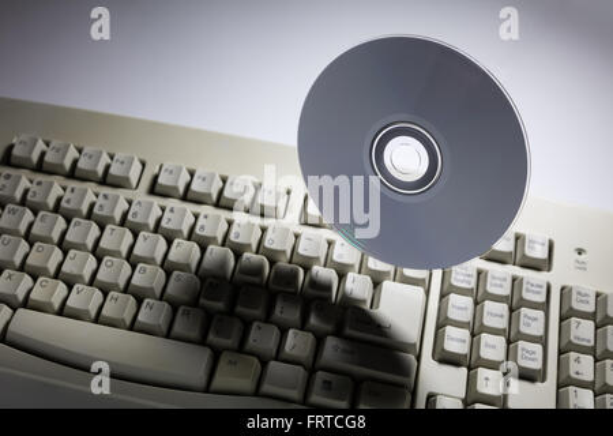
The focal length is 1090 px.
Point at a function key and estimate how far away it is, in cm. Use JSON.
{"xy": [533, 252], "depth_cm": 57.1}
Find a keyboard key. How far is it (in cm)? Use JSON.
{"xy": [113, 350], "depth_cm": 54.7}
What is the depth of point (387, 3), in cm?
74.7
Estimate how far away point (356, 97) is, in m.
0.535
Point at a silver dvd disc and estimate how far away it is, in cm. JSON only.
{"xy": [413, 151], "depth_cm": 53.8}
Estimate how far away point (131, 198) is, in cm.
59.5
